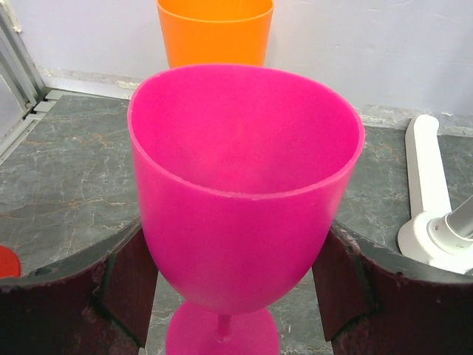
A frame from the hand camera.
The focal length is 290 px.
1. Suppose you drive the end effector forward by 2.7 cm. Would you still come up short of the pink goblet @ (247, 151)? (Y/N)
N
